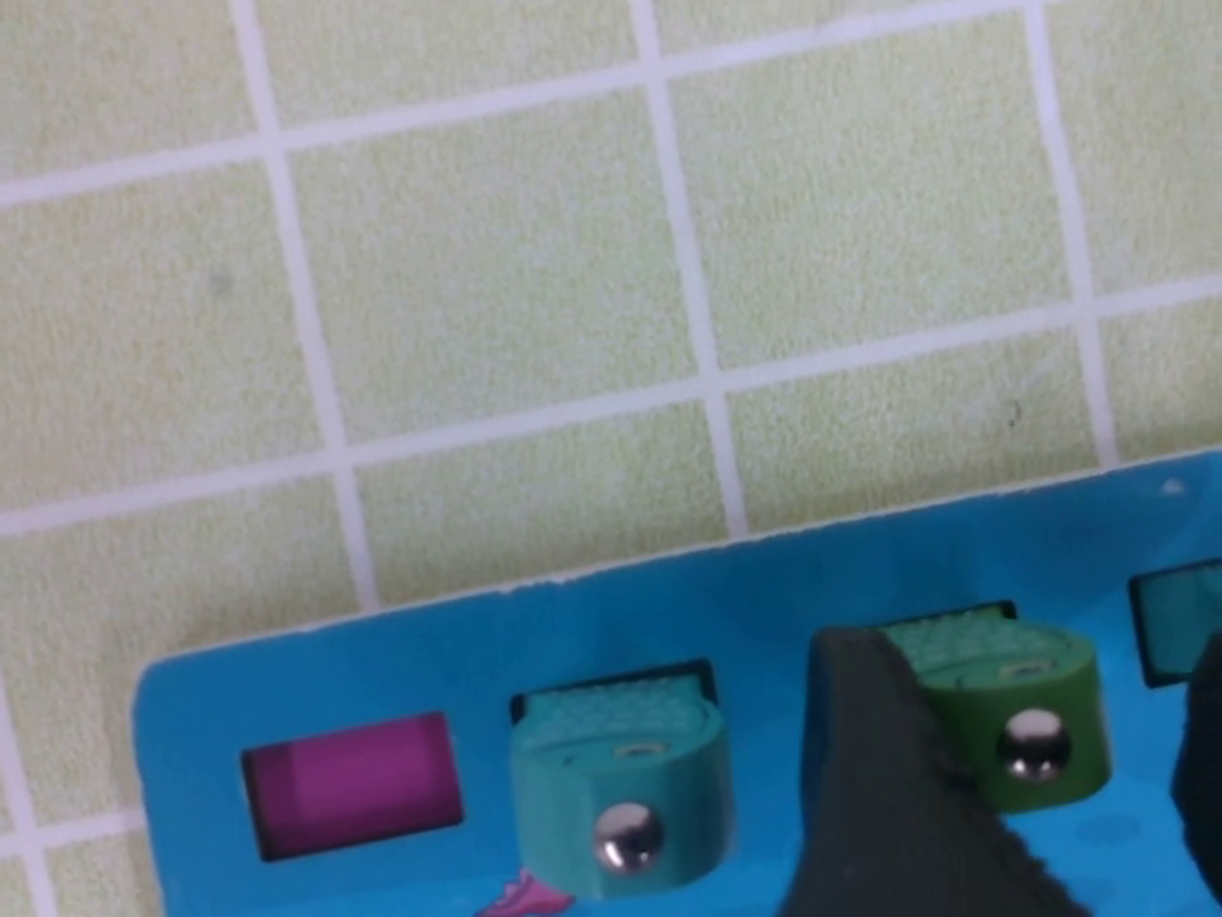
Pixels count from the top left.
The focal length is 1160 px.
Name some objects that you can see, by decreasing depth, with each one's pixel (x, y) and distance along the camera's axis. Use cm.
1. blue puzzle board: [1068, 554]; 14.2 cm
2. teal block: [623, 788]; 10.9 cm

